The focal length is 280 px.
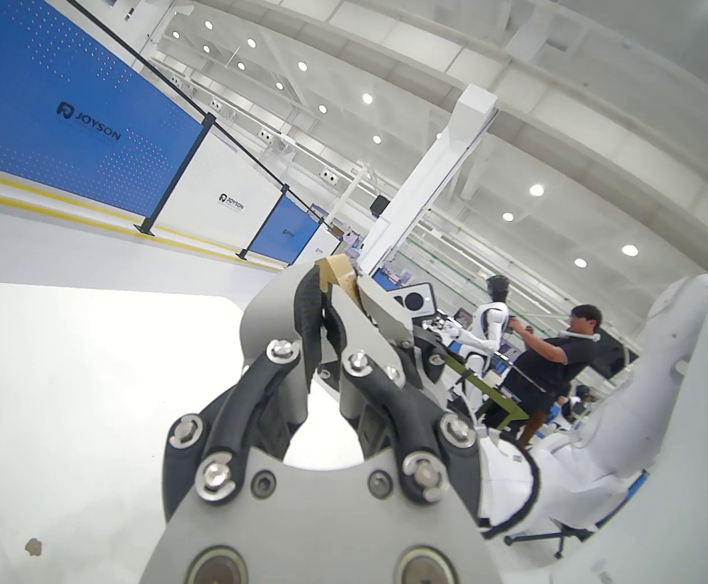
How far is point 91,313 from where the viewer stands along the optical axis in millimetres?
388

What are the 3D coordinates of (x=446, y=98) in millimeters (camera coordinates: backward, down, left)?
(-5057, -3569, -1721)

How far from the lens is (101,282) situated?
1.34 m

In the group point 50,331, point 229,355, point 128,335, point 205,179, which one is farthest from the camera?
point 205,179

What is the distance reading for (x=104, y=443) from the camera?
26.1 cm

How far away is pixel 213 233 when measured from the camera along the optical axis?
2.99 meters

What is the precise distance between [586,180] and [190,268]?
6299 mm

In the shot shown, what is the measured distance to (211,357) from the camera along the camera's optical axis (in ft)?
1.68

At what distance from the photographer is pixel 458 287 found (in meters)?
6.89

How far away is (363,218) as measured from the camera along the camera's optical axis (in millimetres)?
6871

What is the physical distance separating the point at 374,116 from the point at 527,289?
5.45 metres

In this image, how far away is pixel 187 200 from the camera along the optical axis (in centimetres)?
243.4

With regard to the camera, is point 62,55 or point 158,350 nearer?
point 158,350

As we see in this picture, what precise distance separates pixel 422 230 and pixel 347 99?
345.7cm

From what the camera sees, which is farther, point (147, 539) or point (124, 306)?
point (124, 306)

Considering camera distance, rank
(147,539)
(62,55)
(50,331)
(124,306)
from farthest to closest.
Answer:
(62,55)
(124,306)
(50,331)
(147,539)

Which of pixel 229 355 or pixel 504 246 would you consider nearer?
pixel 229 355

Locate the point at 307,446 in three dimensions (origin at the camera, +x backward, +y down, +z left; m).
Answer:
(-0.485, 0.280, 0.084)

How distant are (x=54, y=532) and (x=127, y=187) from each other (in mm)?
2492

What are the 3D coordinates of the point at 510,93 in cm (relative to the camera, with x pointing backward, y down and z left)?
(-445.8, -323.5, -257.3)

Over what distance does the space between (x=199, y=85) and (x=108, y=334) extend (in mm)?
8839

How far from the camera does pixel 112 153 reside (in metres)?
1.67

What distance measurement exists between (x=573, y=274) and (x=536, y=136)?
3.58 meters
